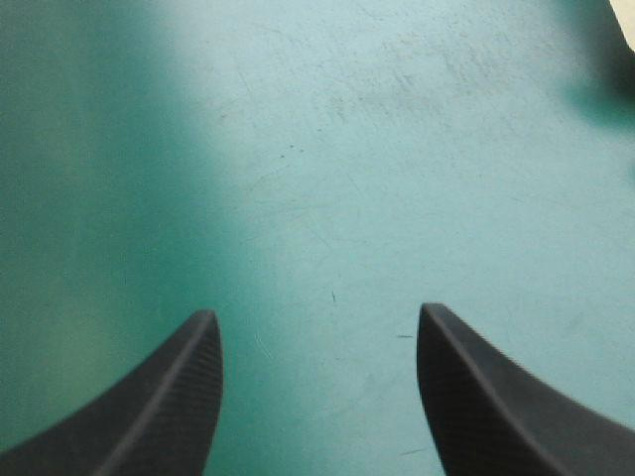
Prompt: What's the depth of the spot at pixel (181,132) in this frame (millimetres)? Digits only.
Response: 437

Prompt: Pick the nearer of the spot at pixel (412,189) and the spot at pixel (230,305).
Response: spot at pixel (230,305)

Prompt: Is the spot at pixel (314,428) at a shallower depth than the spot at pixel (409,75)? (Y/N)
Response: Y

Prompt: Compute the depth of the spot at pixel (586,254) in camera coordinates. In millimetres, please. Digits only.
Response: 322

